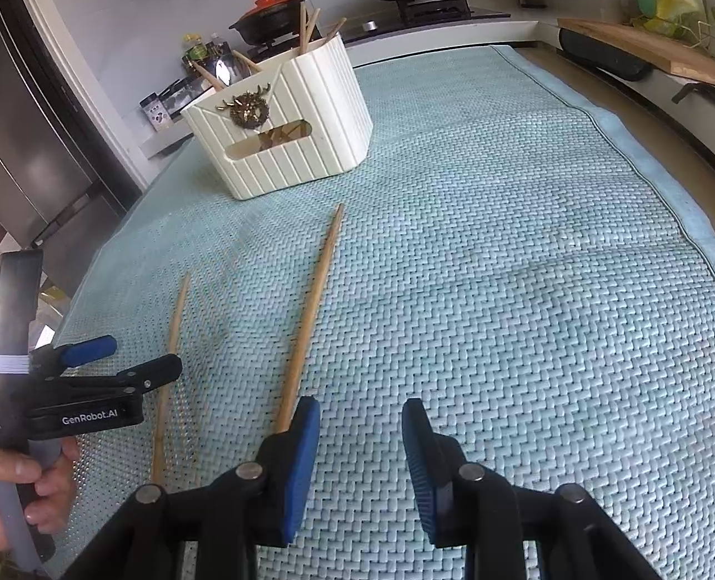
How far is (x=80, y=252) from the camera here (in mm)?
1014

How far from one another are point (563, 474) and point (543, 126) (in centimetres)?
30.9

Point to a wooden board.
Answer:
[642, 45]

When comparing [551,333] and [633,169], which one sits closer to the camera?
[551,333]

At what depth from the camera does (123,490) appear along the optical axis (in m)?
0.166

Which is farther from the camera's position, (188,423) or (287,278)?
(287,278)

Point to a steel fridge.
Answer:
[3,115]

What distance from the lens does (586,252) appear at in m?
0.179

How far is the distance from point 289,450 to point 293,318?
0.141m

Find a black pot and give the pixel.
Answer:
(269,15)

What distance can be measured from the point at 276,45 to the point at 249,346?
37.64 inches

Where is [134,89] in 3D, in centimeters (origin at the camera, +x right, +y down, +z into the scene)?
(-65.6, -61.5, 72.3)

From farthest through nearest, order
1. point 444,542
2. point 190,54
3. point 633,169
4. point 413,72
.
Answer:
point 190,54, point 413,72, point 633,169, point 444,542

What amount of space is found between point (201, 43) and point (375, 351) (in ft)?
4.270

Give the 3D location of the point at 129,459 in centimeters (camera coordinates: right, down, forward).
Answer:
(-16.5, 11.8, 18.2)

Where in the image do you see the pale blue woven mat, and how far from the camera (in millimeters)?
(531, 264), 188 millimeters

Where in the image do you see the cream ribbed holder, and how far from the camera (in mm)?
[286, 120], 279 mm

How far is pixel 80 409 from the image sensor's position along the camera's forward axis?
0.132 meters

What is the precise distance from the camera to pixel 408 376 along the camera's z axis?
16.7 centimetres

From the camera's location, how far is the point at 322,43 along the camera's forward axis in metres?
0.312

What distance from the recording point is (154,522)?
1.96 inches

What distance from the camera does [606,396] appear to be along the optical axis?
124 mm
